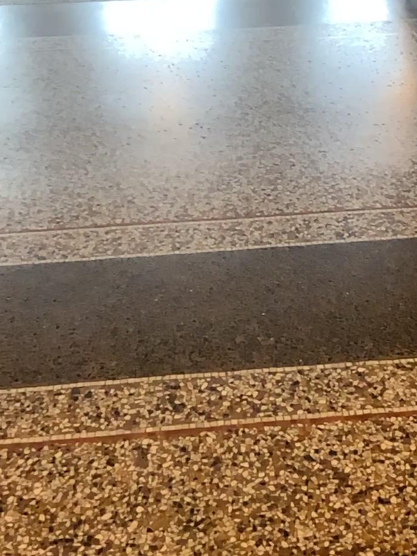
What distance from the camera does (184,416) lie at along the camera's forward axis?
2175mm

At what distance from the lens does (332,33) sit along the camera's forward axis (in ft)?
14.3

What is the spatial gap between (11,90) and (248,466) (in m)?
2.30

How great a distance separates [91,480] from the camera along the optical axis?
6.65ft

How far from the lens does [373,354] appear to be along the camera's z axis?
2.33 meters

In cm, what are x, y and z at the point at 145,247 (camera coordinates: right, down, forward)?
(-18, -9, 278)

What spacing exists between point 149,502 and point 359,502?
0.42 meters

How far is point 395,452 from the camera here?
80.9 inches

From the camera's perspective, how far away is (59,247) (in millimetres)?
2798

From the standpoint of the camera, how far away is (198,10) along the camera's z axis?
469cm

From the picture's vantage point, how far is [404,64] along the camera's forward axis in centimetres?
397

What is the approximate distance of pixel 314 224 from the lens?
2851 millimetres

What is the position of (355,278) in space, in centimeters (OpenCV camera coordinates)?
(40, 0, 260)

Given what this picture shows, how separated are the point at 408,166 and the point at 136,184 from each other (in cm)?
91

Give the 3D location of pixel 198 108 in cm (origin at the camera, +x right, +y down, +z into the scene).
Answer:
(-4, -65, 363)
